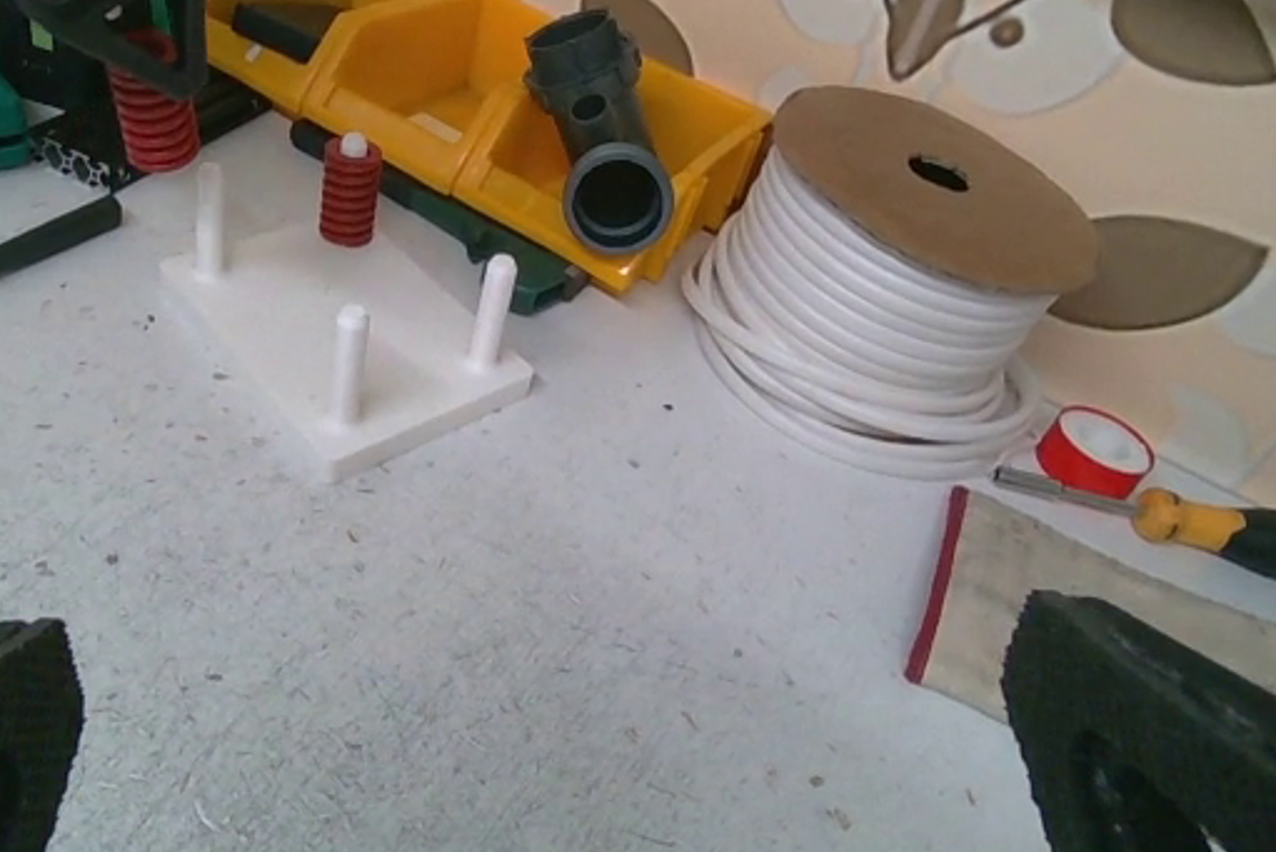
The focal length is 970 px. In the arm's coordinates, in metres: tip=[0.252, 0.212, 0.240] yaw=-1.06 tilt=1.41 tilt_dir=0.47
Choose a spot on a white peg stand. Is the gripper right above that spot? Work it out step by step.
White peg stand: at (275, 301)
Spot straight below the gripper: below the picture
Error right in the picture ≈ -0.082 m
Error up in the picture ≈ 0.328 m
Picture right, in the arm's axes = (cos(yaw), sin(yaw)) = (cos(-1.06), sin(-1.06)) = (0.489, -0.872)
Picture up, in the arm's axes = (-sin(yaw), cos(yaw)) = (0.872, 0.489)
Move = error right × picture right + error up × picture up = -0.082 × (0.489, -0.872) + 0.328 × (0.872, 0.489) = (0.246, 0.232) m
New position = tip + move = (0.252, 0.212) + (0.246, 0.232) = (0.498, 0.444) m
Length of the move = √(0.246² + 0.232²) = 0.338 m
Lined up (within 0.02 m)? 0.338 ≥ 0.02, so no
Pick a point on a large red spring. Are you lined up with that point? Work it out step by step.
Large red spring: at (353, 163)
Spot straight below the gripper: below the picture
Error right in the picture ≈ -0.057 m
Error up in the picture ≈ 0.381 m
Picture right, in the arm's axes = (cos(yaw), sin(yaw)) = (cos(-1.06), sin(-1.06)) = (0.489, -0.872)
Picture up, in the arm's axes = (-sin(yaw), cos(yaw)) = (0.872, 0.489)
Move = error right × picture right + error up × picture up = -0.057 × (0.489, -0.872) + 0.381 × (0.872, 0.489) = (0.304, 0.236) m
New position = tip + move = (0.252, 0.212) + (0.304, 0.236) = (0.556, 0.448) m
Length of the move = √(0.304² + 0.236²) = 0.385 m
Lined up (within 0.02 m)? 0.385 ≥ 0.02, so no
